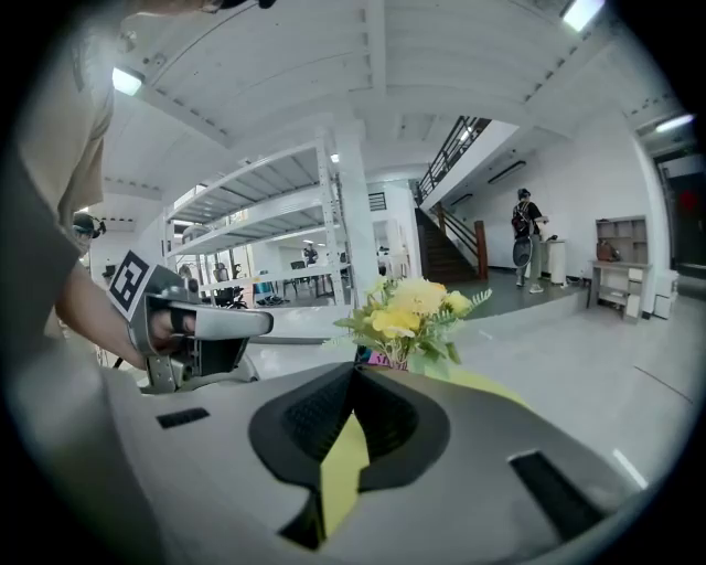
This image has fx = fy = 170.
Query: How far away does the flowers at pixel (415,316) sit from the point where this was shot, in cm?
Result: 21.0 centimeters
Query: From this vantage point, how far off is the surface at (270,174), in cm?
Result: 119.3 centimeters
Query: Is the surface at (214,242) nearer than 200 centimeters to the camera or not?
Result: yes
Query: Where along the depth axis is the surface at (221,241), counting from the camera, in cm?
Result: 136.9 centimeters
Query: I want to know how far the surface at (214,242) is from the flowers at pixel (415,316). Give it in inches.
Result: 72.2 inches
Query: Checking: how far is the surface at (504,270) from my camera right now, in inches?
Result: 139.1 inches
